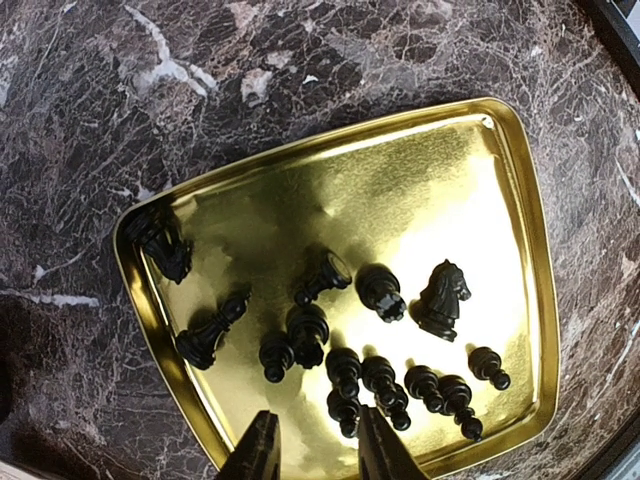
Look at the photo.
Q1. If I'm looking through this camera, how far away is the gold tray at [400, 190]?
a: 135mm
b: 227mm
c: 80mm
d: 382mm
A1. a

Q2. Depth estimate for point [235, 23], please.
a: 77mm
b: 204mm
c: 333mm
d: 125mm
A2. d

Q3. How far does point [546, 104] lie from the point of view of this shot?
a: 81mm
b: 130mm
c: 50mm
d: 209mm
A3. b

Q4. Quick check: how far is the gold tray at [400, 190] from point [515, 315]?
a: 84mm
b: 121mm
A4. a

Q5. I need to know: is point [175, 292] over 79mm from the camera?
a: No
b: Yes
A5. b

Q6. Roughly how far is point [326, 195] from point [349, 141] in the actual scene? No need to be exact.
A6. 23mm

